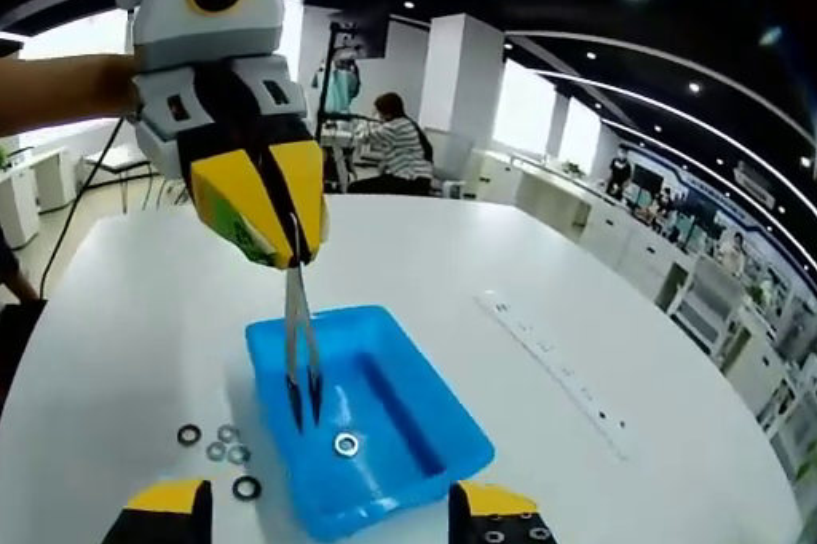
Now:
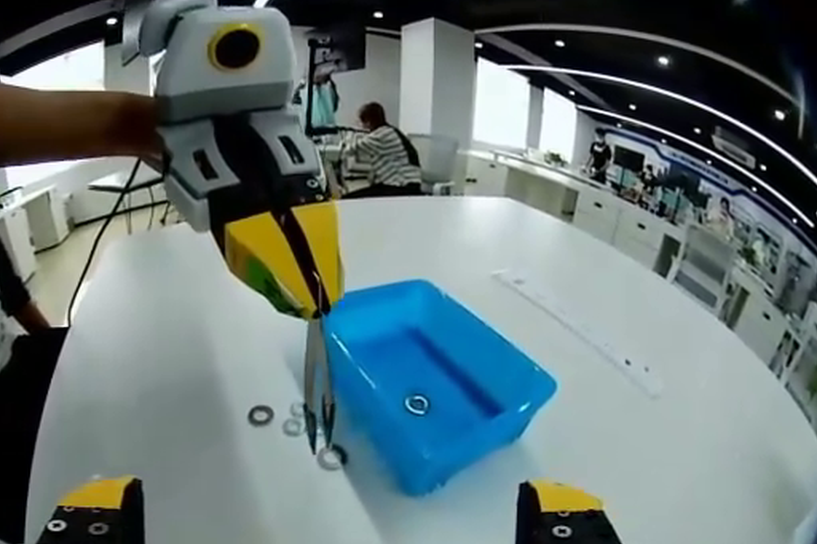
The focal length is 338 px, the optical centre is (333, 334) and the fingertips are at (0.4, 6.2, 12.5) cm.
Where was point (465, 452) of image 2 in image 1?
[384, 509]
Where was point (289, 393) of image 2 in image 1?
[220, 414]
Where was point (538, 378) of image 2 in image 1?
[476, 441]
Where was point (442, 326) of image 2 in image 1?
[392, 359]
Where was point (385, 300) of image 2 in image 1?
[337, 326]
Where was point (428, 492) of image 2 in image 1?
[335, 542]
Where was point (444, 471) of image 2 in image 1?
[356, 525]
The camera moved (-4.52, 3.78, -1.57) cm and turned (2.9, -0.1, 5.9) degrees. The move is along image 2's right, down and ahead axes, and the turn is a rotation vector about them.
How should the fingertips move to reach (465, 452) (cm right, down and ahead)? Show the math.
Same point in image 1: (384, 509)
Lens distortion: too large to triangulate
Estimated depth ≈ 16.1 cm
Right of the camera ≈ 7.0 cm
Down from the camera ≈ 6.2 cm
From the fingertips = (right, down, depth) - fingertips = (7.0, 6.2, 16.1) - (0.4, 6.2, 12.5) = (6.6, 0.0, 3.6) cm
Between the fingers? no
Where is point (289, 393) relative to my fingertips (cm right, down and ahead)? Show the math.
Same point in image 1: (220, 414)
Lens distortion: too large to triangulate
Estimated depth ≈ 26.2 cm
Right of the camera = (x - centre x) × depth / focal length = (289 - 333) × 26.2 / 338 = -3.4 cm
Down from the camera = (y - centre y) × depth / focal length = (393 - 334) × 26.2 / 338 = 4.6 cm
From the fingertips = (right, down, depth) - fingertips = (-3.4, 4.6, 26.2) - (0.4, 6.2, 12.5) = (-3.8, -1.6, 13.7) cm
Between the fingers? no
